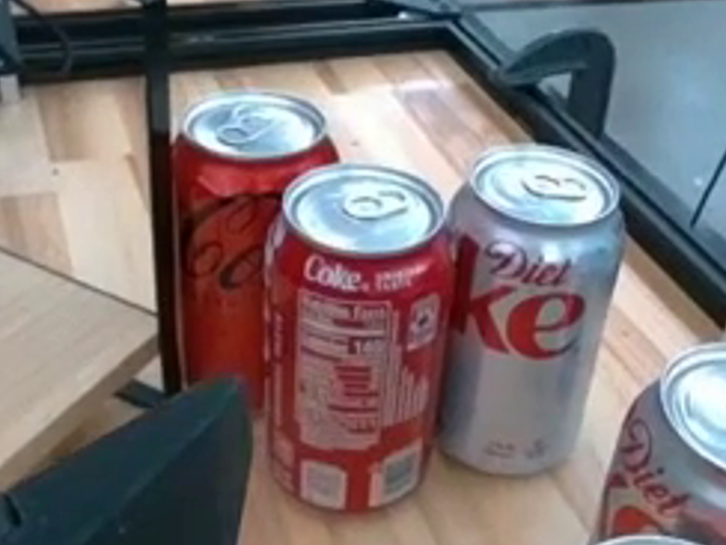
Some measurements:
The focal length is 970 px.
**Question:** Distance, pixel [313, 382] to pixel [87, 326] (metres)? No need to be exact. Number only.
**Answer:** 0.10

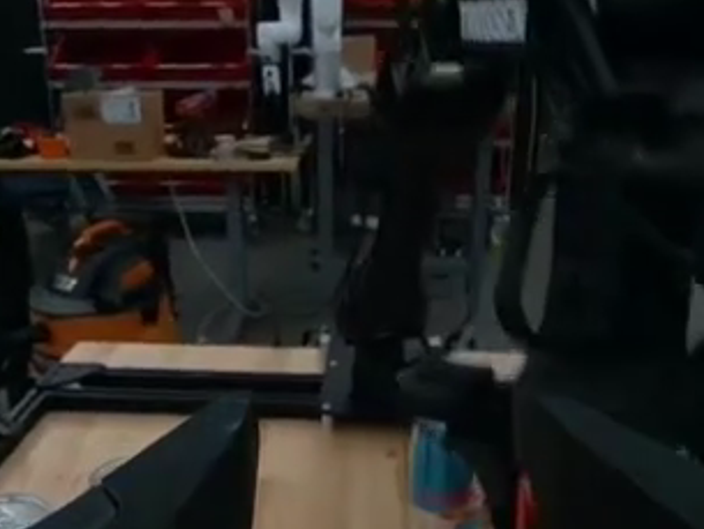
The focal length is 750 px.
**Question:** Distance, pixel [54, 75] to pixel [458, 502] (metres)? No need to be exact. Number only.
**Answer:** 3.70

